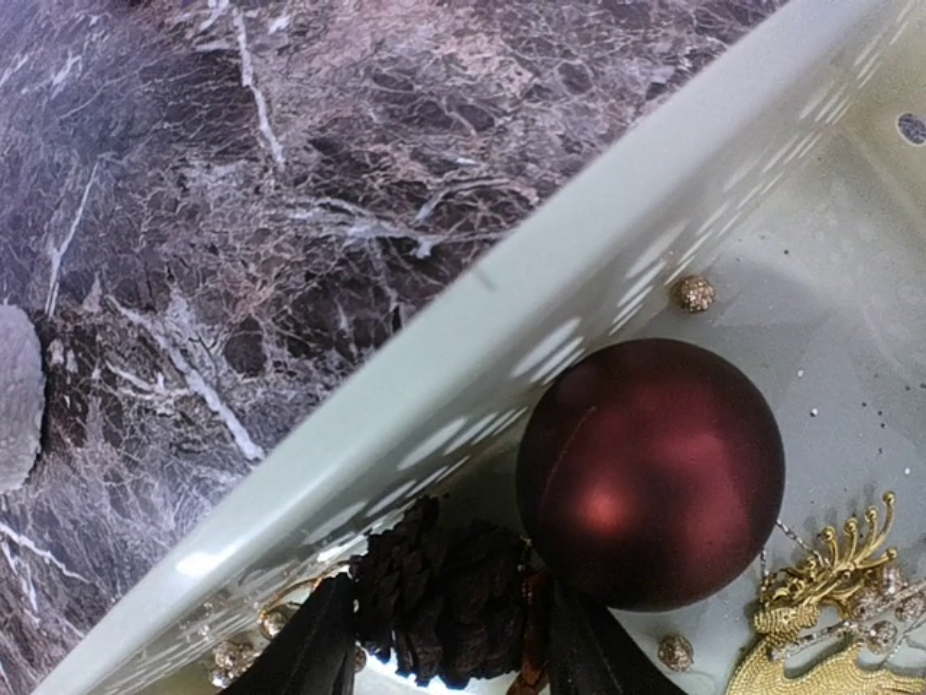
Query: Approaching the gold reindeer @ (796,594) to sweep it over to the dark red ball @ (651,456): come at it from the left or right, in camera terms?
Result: right
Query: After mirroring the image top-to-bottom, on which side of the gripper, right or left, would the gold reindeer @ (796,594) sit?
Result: right
